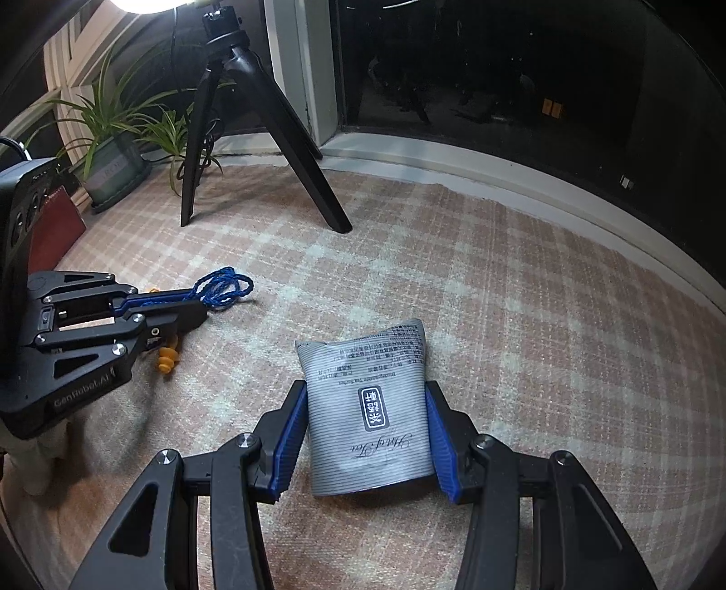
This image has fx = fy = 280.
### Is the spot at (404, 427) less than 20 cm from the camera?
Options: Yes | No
Yes

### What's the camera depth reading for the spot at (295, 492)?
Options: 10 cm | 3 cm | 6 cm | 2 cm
10 cm

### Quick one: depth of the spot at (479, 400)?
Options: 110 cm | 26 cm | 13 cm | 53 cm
13 cm

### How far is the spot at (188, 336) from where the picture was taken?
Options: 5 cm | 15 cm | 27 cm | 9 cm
15 cm

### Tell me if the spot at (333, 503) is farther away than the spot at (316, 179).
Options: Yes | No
No

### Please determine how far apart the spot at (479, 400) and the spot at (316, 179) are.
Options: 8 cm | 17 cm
17 cm

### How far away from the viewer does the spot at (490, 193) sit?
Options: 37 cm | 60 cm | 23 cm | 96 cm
23 cm

